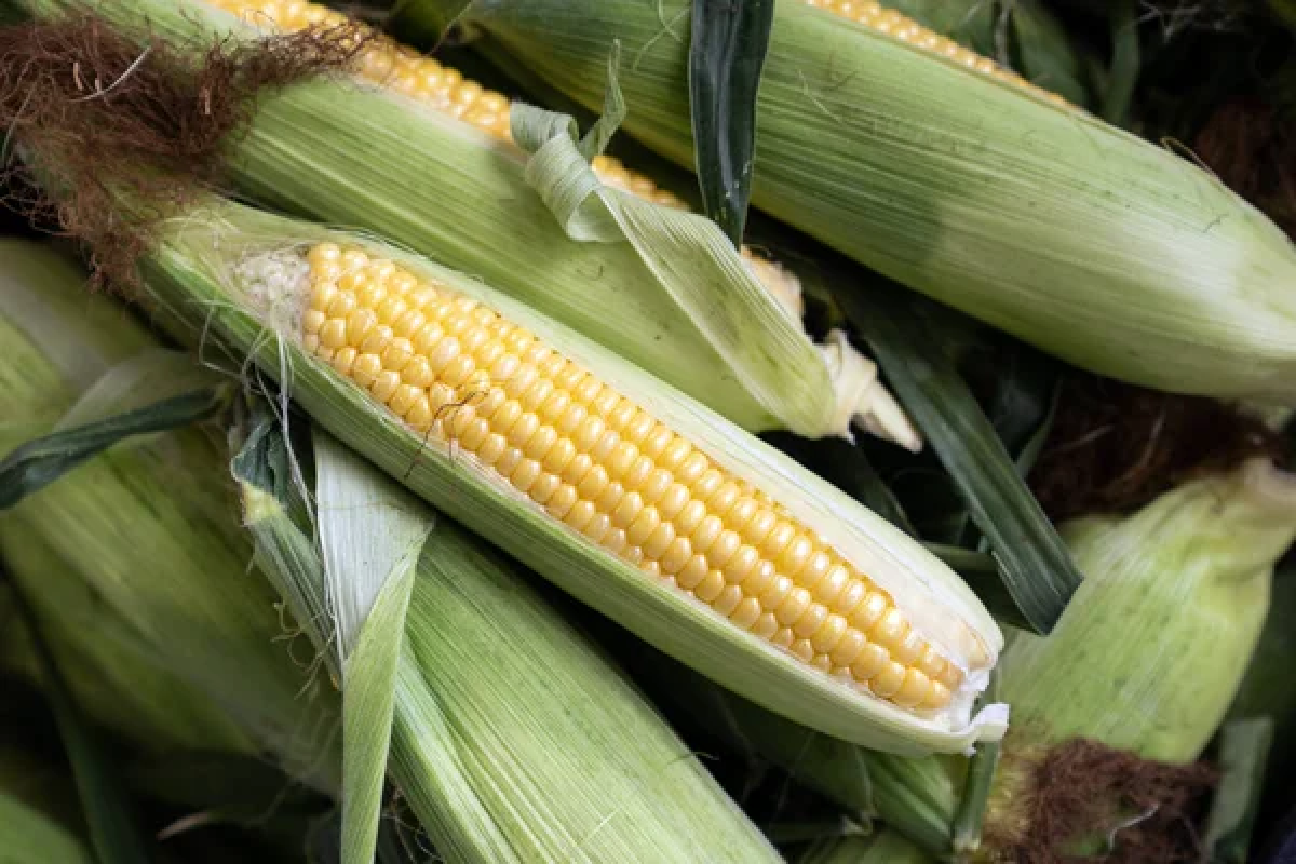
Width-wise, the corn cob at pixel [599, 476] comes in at 0.05 meters.
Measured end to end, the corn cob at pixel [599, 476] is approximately 0.20 meters.
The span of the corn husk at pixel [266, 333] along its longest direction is 0.20 meters.
